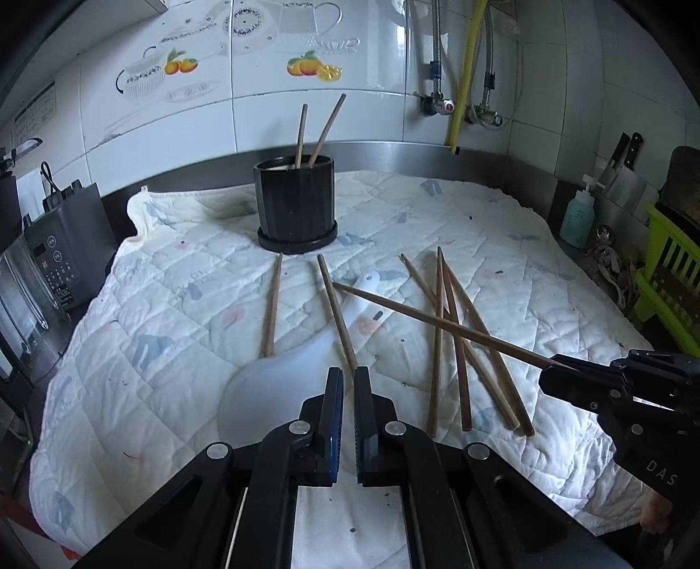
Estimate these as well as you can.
The depth of the surface at (318, 86) is 36.0 centimetres.
The photo places the surface at (390, 387) at a depth of 18.8 centimetres.
Out of the surface at (203, 126) and the surface at (367, 138), closest to the camera is the surface at (203, 126).
Out of the surface at (216, 217) and the surface at (257, 359), the one further from the camera is the surface at (216, 217).
In camera coordinates, the surface at (176, 203) has a depth of 38.1 centimetres.
The vector from the surface at (176, 203) to the surface at (257, 359) has a length of 36.9 centimetres.
